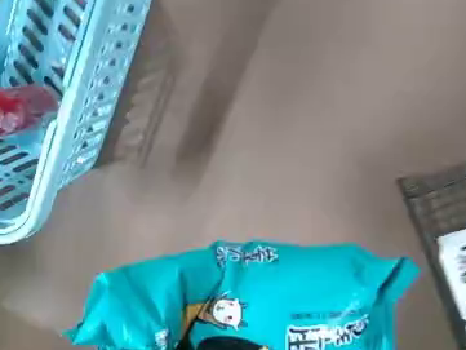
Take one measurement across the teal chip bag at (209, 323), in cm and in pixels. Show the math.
Real size ~ 10.0 cm
Endpoints: (66, 334), (395, 311)
Size in the image = sqrt((395 - 66)**2 + (334 - 311)**2) = 330 px
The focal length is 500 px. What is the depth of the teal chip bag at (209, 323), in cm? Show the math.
Distance = focal length * real size / size in the image = 500 * 10.0 / 330 = 15.2 cm
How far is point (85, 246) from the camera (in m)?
0.666
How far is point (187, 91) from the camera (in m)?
0.571
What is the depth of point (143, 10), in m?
0.540
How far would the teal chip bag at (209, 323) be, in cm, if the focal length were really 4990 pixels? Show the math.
Distance = focal length * real size / size in the image = 4990 * 10.0 / 330 = 151.2 cm
